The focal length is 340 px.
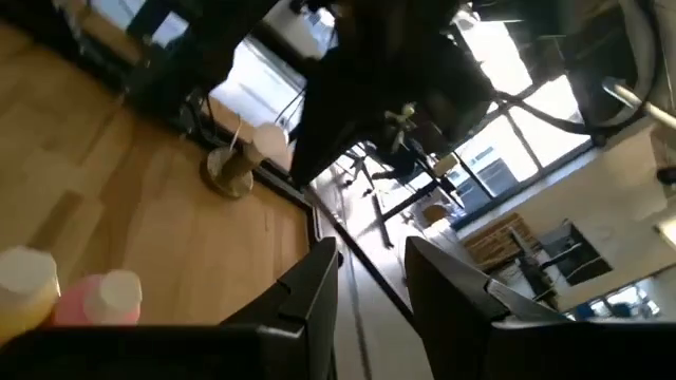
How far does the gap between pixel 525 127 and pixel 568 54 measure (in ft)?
3.322

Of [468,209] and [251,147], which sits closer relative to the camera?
[251,147]

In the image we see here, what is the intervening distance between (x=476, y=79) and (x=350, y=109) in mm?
84

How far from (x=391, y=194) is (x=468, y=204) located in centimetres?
199.9

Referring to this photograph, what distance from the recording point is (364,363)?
200.2cm

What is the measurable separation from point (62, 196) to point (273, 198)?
1.211 ft

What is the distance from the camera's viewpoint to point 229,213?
0.583 m

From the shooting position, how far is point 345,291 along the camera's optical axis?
89.86 inches

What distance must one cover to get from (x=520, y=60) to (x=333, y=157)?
14.324 ft

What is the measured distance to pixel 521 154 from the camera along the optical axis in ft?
15.776

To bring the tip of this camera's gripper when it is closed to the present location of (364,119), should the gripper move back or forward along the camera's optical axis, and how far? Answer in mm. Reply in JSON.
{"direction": "forward", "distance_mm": 119}

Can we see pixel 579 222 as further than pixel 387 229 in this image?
Yes

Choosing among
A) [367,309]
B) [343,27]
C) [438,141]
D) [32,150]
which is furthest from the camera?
[438,141]

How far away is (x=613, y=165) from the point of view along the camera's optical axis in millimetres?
4577

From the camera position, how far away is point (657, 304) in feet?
13.950

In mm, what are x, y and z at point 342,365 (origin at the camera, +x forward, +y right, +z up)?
(1846, -13, -950)

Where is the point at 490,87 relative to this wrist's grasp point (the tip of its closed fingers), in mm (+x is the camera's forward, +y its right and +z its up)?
(112, 84, 85)

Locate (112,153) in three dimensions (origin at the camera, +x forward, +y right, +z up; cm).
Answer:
(46.9, -32.1, 5.0)

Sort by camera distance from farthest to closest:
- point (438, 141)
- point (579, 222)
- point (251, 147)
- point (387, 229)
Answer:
1. point (579, 222)
2. point (387, 229)
3. point (438, 141)
4. point (251, 147)

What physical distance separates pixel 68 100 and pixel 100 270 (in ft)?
0.836

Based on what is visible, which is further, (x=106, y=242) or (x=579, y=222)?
(x=579, y=222)

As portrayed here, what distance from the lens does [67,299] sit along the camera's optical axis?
0.688ft

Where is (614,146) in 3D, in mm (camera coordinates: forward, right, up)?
(4578, 3629, 593)

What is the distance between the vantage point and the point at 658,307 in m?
4.240

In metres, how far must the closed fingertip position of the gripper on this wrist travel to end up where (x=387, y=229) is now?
3.420

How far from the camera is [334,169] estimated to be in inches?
132.28

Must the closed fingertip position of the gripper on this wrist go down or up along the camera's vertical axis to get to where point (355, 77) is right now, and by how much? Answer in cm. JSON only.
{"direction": "up", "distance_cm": 9.2}
